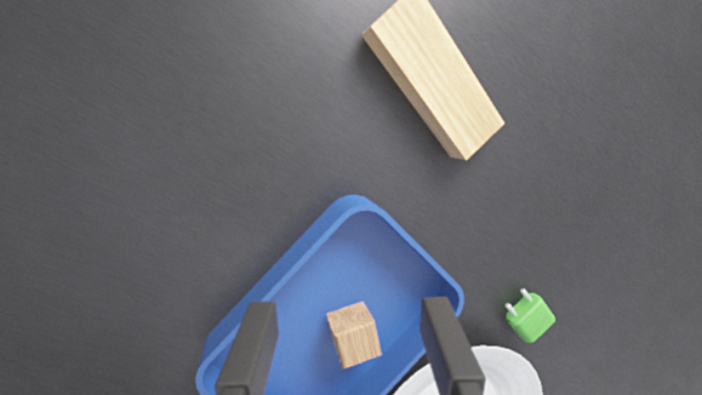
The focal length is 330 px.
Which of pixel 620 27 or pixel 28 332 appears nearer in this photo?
pixel 28 332

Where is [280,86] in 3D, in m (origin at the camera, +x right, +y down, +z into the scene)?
(-0.046, -0.072, 0.218)

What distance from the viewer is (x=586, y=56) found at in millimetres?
276

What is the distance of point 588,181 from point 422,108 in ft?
0.604

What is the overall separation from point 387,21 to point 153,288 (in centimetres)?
23.1

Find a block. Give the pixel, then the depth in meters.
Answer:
(354,335), 0.234 meters

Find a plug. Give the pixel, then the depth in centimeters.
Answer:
(529, 316), 29.7 centimeters

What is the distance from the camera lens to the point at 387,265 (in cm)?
26.4

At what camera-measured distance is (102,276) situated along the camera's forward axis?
0.213 metres

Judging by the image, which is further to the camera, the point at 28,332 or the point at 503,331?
the point at 503,331

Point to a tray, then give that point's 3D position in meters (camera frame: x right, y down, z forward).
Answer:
(324,290), at (-0.020, 0.071, 0.253)

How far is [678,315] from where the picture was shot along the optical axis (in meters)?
0.382

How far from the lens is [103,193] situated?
0.668ft

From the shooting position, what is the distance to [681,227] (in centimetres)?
35.1

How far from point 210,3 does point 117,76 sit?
0.069 meters

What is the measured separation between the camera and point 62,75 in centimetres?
18.7

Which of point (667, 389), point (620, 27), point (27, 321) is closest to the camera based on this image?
point (27, 321)

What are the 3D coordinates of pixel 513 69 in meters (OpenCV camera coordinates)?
(0.125, -0.098, 0.261)

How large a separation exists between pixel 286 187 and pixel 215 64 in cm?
8.8

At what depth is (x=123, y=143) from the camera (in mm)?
201
